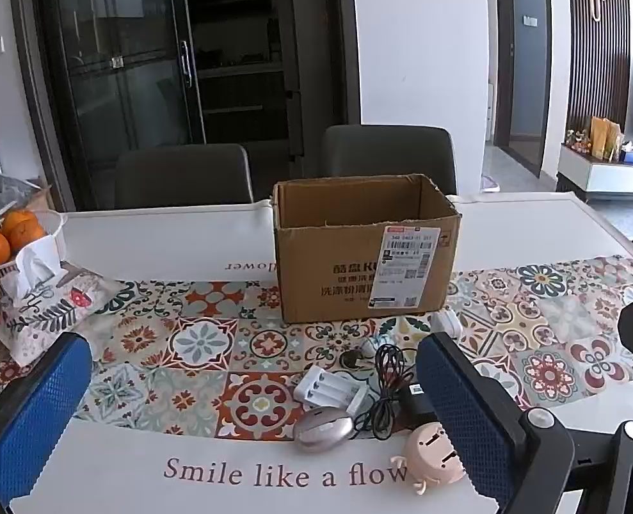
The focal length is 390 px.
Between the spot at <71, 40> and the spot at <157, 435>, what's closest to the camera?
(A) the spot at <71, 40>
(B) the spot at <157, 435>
(B) the spot at <157, 435>
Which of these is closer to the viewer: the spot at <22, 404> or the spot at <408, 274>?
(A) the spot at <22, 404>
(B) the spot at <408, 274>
(A) the spot at <22, 404>
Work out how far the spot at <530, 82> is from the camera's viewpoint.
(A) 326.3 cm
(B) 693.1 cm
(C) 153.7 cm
(A) 326.3 cm
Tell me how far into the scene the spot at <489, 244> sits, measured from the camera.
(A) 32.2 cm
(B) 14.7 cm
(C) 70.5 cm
(C) 70.5 cm
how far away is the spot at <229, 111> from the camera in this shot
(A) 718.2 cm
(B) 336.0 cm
(B) 336.0 cm
